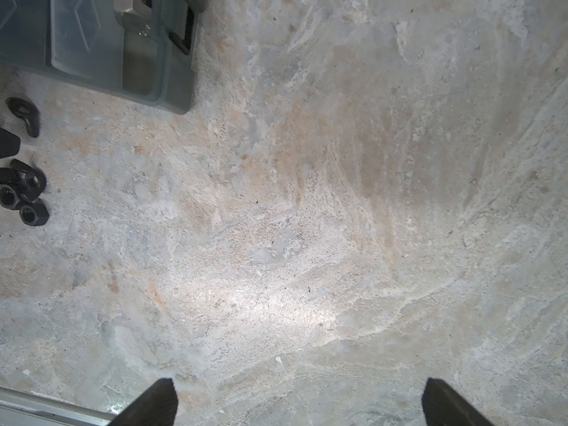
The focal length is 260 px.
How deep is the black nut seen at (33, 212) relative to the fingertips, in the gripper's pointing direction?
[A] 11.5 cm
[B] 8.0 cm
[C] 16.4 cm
[C] 16.4 cm
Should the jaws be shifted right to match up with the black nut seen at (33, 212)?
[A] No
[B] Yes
[A] No
